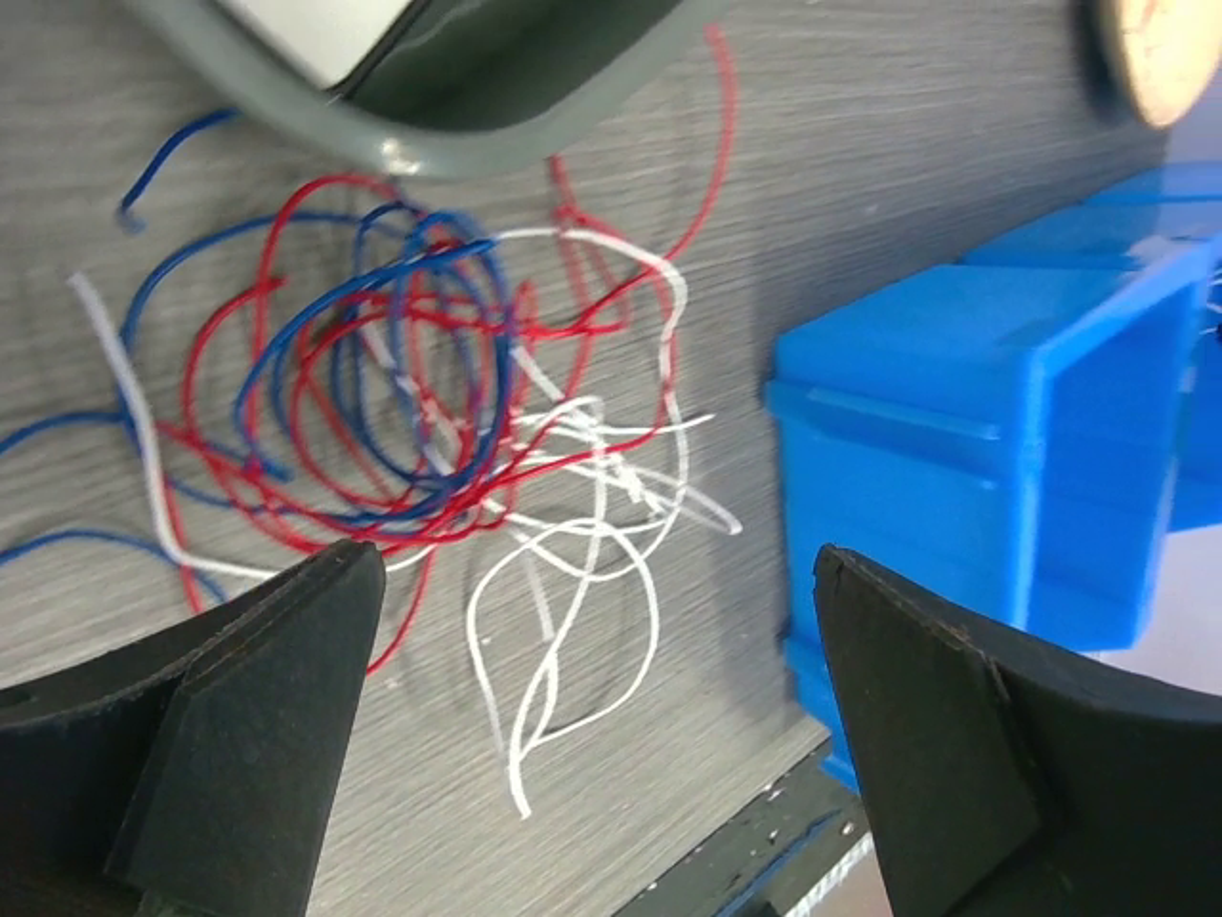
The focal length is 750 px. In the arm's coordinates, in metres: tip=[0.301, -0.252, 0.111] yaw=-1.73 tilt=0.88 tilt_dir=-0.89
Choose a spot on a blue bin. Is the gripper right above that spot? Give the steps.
Blue bin: at (978, 419)
Where the gripper would land: (403, 462)
Offset right in the picture ≈ 0.156 m
Offset up in the picture ≈ 0.008 m
Picture right, in the arm's axes = (cos(yaw), sin(yaw)) = (cos(-1.73), sin(-1.73)) = (-0.159, -0.987)
Picture up, in the arm's axes = (-sin(yaw), cos(yaw)) = (0.987, -0.159)
Move = offset right × picture right + offset up × picture up = 0.156 × (-0.159, -0.987) + 0.008 × (0.987, -0.159) = (-0.017, -0.155) m
New position = tip + move = (0.301, -0.252) + (-0.017, -0.155) = (0.284, -0.407) m
Distance to move = √((-0.017)² + (-0.155)²) = 0.156 m
Lined up (within 0.02 m)? 0.156 ≥ 0.02, so no
